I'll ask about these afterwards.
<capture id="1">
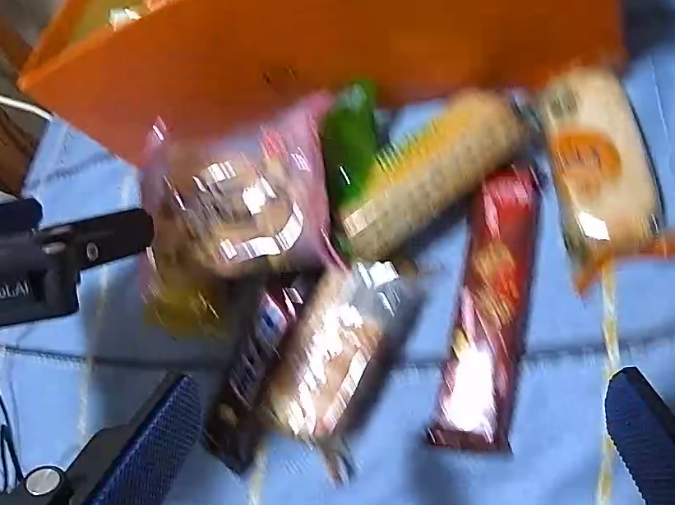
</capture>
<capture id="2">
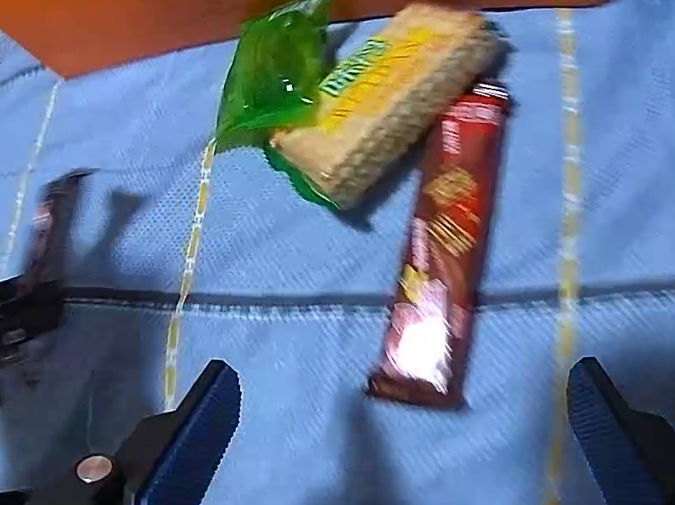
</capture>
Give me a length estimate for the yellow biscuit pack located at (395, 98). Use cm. Probably 9.3cm.
